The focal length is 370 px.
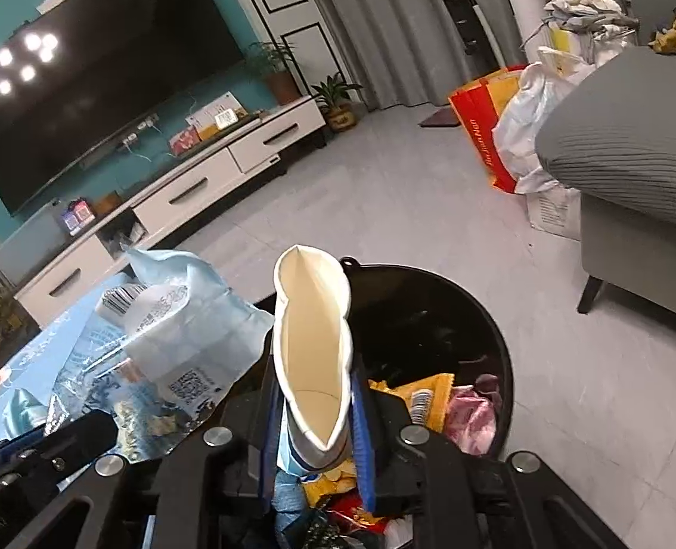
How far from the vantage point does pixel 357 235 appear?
119.2cm

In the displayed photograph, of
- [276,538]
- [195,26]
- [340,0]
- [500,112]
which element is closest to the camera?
[276,538]

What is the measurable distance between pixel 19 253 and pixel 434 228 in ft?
6.575

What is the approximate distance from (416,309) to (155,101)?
2089 mm

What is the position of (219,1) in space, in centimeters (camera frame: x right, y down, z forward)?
(-71.7, -171.3, 174.2)

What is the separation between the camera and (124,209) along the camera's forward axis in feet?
5.310

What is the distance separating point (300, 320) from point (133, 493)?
7.8 cm

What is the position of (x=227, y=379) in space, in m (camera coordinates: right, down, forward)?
(-0.047, 0.045, 0.148)

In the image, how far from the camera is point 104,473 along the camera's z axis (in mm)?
56

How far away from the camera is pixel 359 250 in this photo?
112.6 cm

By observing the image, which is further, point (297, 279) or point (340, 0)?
point (340, 0)

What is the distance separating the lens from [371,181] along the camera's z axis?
1.496m

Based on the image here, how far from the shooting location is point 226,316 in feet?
0.480

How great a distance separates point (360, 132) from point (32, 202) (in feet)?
6.653

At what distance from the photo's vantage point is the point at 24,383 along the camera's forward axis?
0.373m

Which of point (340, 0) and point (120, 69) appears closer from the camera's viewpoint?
point (120, 69)

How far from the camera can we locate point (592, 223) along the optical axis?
47.4 centimetres

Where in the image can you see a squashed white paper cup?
(315, 357)
